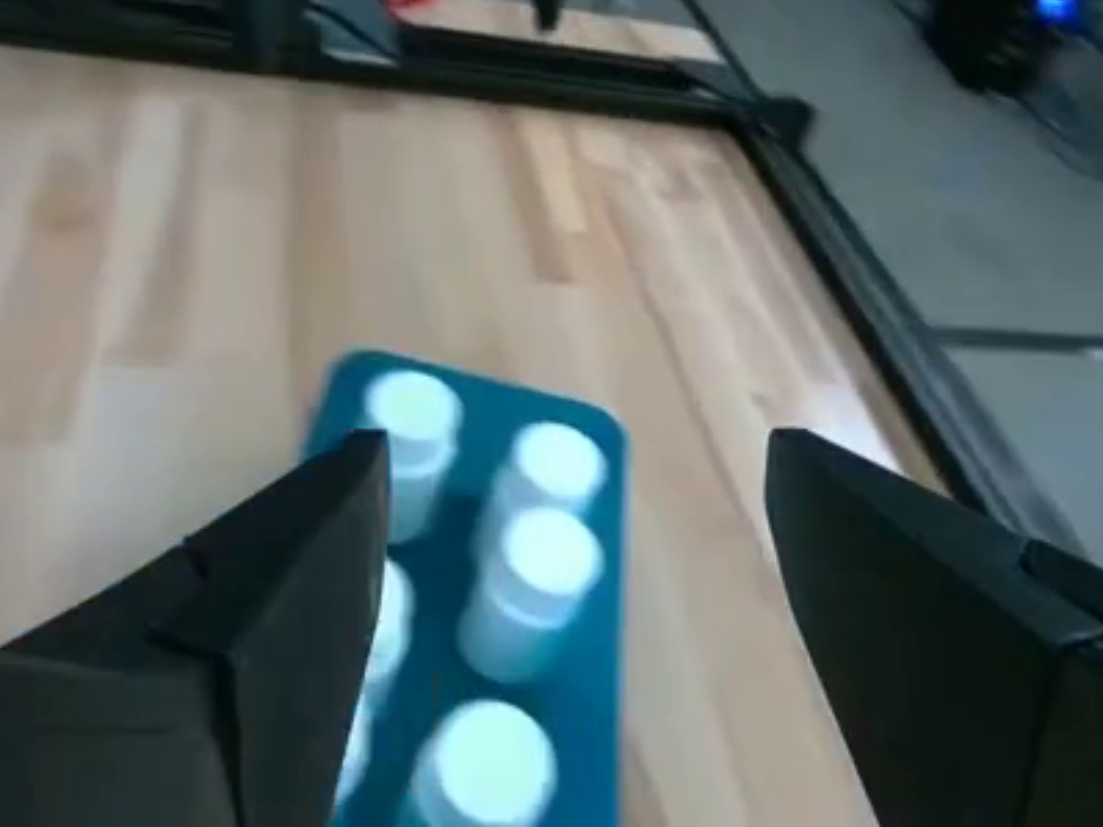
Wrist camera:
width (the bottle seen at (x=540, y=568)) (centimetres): 3.8
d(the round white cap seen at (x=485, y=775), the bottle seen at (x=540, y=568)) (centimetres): 7.5
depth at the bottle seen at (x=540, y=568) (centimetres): 31.6
